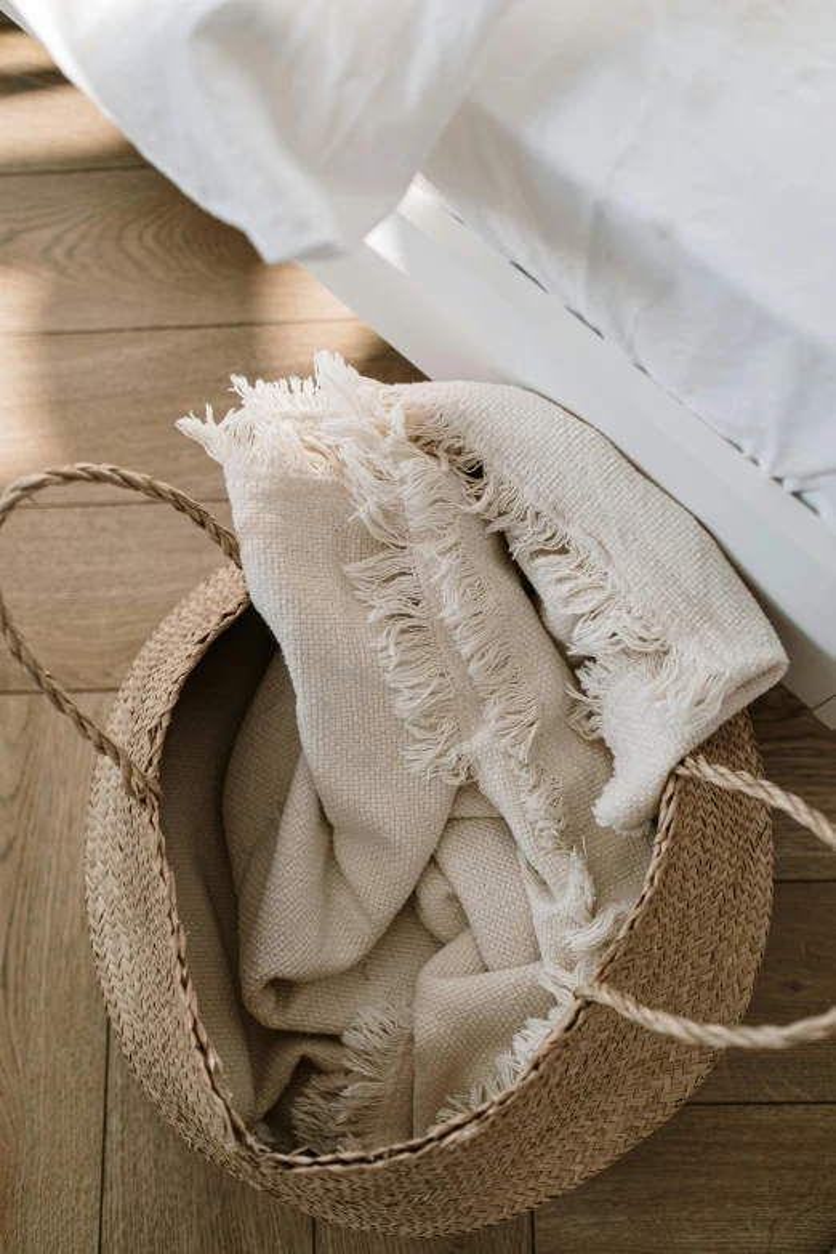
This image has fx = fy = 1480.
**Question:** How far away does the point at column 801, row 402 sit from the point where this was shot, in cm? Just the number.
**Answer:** 72.0

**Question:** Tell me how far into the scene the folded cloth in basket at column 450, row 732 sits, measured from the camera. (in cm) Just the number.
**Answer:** 88.2

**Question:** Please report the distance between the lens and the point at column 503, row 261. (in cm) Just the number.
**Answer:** 82.1

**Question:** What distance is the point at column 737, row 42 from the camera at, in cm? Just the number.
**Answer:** 72.1

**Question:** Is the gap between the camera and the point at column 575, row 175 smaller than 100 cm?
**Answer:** yes

